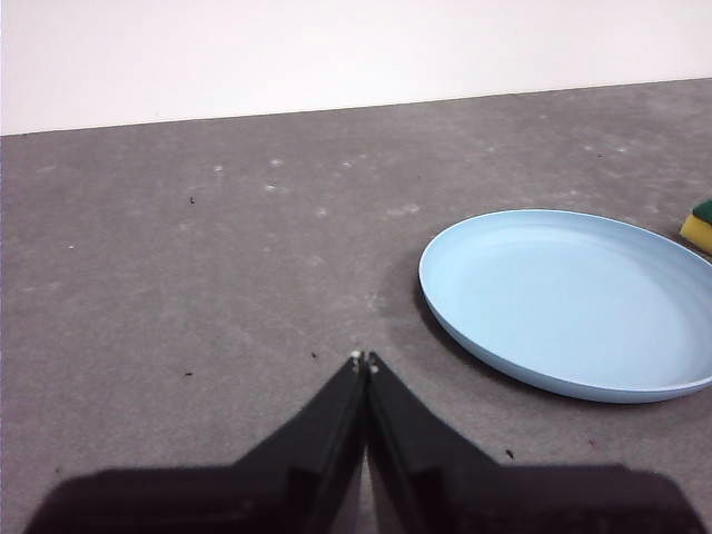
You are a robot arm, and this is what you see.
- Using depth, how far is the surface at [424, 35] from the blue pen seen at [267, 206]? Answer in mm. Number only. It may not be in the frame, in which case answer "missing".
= missing
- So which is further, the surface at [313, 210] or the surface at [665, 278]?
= surface at [313, 210]
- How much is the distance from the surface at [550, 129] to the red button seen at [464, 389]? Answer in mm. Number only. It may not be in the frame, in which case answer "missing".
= missing
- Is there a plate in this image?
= yes
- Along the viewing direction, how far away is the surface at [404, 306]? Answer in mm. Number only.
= 355
